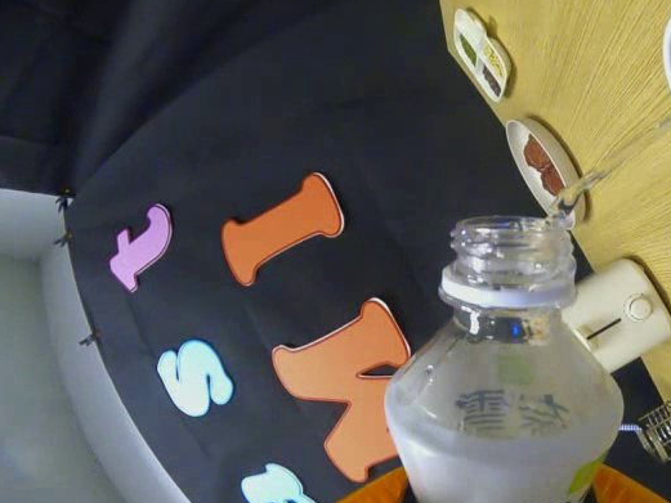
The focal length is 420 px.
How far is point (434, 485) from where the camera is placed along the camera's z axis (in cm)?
8.4

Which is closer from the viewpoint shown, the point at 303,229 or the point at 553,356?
the point at 553,356

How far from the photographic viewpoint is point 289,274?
2.992ft

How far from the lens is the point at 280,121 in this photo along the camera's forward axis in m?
0.98

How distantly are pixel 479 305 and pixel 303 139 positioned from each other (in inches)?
36.34

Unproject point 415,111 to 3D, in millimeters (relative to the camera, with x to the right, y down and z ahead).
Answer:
(147, -341, 843)

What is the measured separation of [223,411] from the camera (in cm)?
96.4

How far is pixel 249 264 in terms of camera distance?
37.92 inches

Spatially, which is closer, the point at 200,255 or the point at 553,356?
the point at 553,356

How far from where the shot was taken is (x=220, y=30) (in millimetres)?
976

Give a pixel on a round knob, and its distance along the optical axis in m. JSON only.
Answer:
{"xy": [640, 306], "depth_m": 0.363}

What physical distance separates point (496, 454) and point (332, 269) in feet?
2.62

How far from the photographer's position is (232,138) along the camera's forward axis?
1043 millimetres

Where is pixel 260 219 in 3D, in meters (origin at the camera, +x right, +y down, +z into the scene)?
(-0.176, -0.084, 0.965)

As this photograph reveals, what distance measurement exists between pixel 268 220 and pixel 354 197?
0.21 meters

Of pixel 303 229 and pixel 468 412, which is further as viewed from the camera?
pixel 303 229

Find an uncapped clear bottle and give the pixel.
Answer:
(501, 426)

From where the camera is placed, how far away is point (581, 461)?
0.07m

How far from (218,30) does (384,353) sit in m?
1.03
